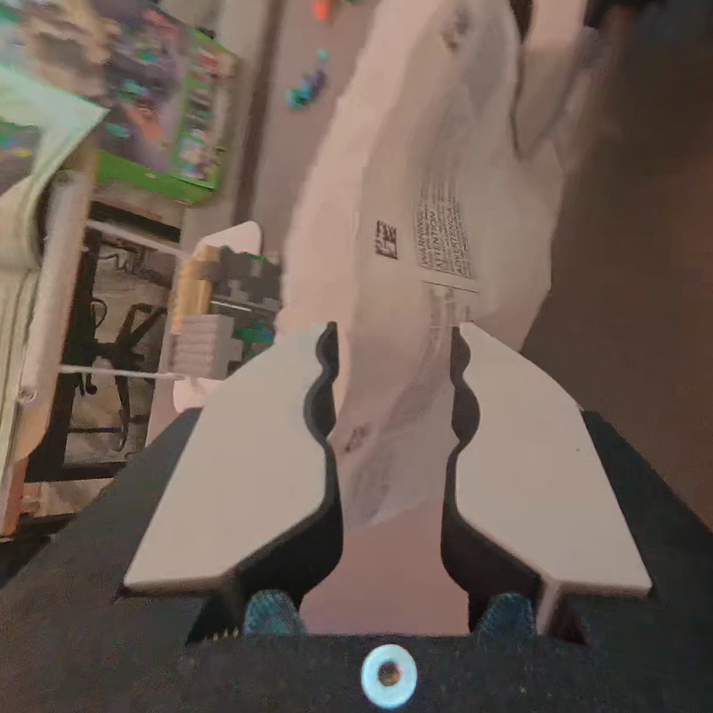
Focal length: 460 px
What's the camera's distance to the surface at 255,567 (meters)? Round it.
0.06 meters, roughly.
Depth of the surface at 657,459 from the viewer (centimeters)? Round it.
Somewhere near 21 centimeters.
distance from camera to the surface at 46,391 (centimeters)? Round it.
That's 44 centimeters.
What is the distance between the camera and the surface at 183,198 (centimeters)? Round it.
The camera is 64 centimeters from the surface at 183,198.
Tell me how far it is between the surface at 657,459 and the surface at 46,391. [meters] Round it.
Straight line: 0.48 meters.
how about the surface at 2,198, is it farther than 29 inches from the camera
No
